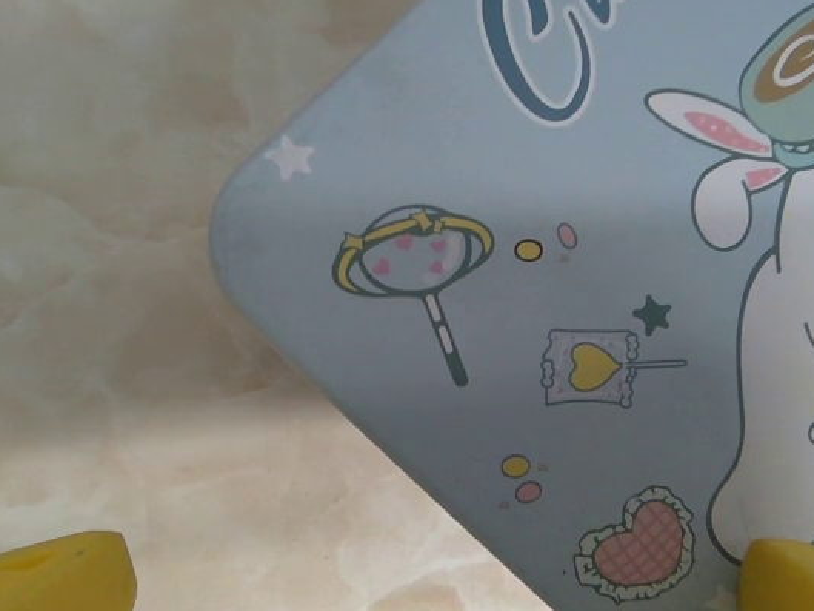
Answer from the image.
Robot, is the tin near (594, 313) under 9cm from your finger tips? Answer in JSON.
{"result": true}
